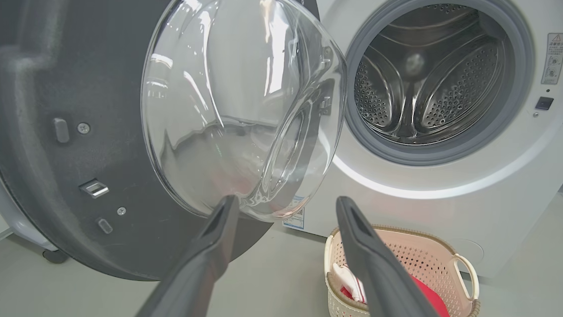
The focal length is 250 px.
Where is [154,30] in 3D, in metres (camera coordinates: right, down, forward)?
(-0.098, -0.098, 0.199)

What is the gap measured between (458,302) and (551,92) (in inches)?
16.38

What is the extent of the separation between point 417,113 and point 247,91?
728 mm

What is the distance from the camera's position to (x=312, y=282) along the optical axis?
0.587m

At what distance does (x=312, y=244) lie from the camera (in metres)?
0.693

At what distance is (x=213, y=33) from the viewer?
0.742 ft

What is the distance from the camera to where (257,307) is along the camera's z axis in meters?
0.529

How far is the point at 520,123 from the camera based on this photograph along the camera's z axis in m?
0.424

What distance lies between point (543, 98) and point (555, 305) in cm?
53.6

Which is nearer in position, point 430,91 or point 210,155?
point 210,155

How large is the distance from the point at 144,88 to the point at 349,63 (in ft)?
1.308

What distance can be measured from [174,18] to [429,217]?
60.1 centimetres

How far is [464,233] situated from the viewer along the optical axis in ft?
1.741

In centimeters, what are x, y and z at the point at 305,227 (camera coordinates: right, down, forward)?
(7.2, 20.3, 70.1)

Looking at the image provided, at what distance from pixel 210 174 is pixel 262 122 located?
0.077m

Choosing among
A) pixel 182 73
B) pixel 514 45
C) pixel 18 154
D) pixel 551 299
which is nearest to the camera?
pixel 18 154

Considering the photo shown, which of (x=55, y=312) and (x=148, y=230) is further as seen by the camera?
(x=55, y=312)

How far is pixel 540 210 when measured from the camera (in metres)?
0.452

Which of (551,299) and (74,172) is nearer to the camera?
(74,172)

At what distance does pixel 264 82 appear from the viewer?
270mm

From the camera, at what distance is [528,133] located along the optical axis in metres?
0.424

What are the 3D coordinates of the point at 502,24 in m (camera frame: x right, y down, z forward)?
(0.353, -0.215, 0.377)

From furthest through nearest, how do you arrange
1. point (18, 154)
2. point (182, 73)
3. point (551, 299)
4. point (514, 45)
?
point (551, 299)
point (514, 45)
point (182, 73)
point (18, 154)
